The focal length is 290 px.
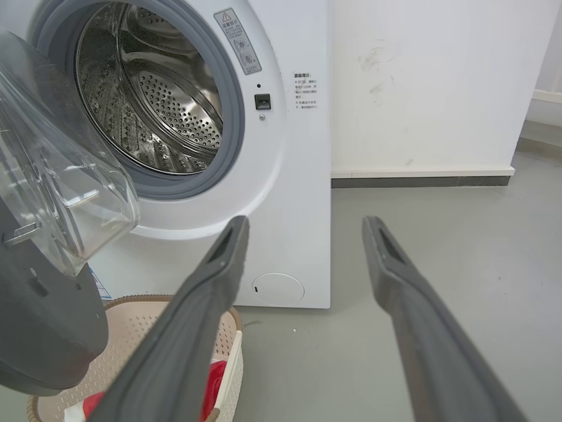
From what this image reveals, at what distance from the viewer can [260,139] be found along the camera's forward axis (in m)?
0.463

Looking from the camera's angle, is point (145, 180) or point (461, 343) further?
point (145, 180)

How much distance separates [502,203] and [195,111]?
1.058 meters

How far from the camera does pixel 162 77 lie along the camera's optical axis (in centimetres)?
80.5

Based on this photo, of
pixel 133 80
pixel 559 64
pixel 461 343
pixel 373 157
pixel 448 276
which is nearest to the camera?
pixel 461 343

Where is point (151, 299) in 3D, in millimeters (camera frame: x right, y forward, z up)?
(-254, 583, -174)

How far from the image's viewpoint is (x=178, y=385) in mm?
62

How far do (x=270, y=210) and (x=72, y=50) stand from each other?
16.81 inches

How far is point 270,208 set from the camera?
20.17 inches

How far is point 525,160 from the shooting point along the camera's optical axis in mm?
1183

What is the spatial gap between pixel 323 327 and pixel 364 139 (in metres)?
0.667

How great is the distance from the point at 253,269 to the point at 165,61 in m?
0.600

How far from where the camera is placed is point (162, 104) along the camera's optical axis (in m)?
0.847

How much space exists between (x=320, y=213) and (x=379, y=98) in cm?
62.8

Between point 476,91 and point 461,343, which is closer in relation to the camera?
point 461,343

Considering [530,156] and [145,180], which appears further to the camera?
[530,156]

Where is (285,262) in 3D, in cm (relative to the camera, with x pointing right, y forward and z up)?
(0.8, 58.4, -10.3)

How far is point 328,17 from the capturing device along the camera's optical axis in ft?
1.121

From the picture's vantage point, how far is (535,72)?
0.831m

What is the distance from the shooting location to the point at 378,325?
642mm

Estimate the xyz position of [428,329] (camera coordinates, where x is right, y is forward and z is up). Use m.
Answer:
(0.035, 0.067, -0.028)

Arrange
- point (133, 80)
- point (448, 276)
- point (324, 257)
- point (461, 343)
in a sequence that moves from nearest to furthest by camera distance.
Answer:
1. point (461, 343)
2. point (324, 257)
3. point (448, 276)
4. point (133, 80)

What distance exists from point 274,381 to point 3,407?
542 mm
